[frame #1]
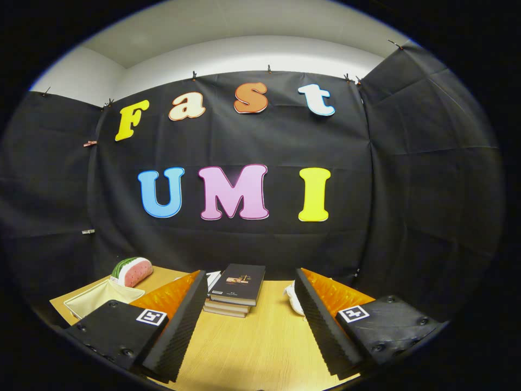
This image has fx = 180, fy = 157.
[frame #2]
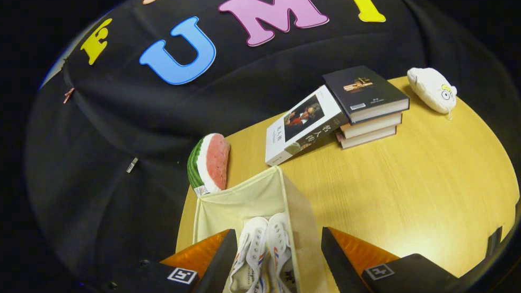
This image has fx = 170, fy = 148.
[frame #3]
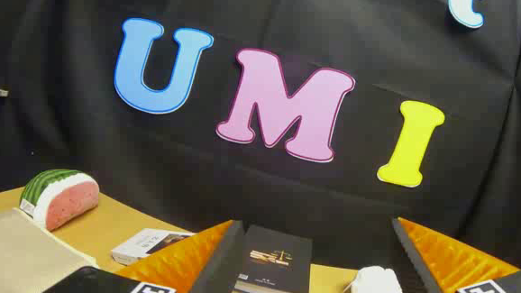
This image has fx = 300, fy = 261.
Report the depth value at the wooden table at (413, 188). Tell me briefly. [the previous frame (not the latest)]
25.3 centimeters.
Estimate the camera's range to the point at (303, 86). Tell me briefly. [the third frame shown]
The depth is 84.0 centimeters.
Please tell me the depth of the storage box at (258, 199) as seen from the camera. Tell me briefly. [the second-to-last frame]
Its depth is about 32.6 centimeters.
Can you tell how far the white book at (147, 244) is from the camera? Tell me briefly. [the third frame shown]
Around 61.2 centimeters.
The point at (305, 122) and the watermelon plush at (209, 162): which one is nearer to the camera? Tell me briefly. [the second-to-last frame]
The point at (305, 122), it seems.
